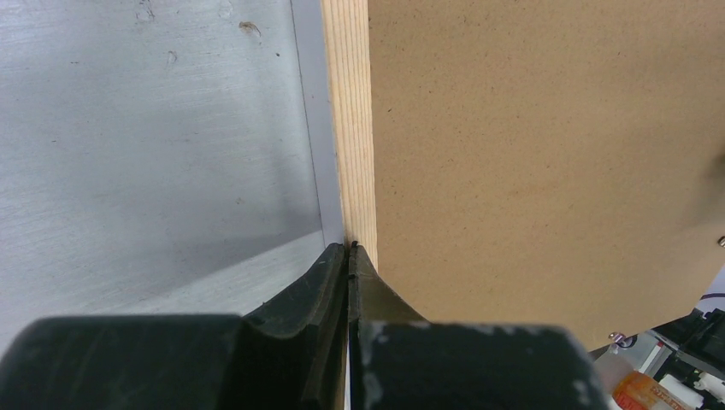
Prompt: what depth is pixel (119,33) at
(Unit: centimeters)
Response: Roughly 9.5 centimeters from the viewpoint.

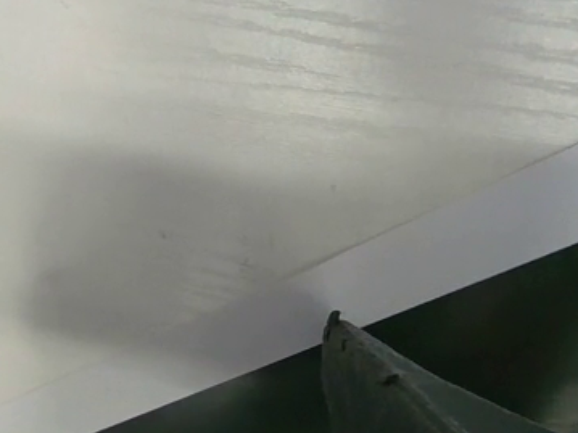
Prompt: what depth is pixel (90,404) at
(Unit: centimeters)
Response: Roughly 16.5 centimeters from the viewpoint.

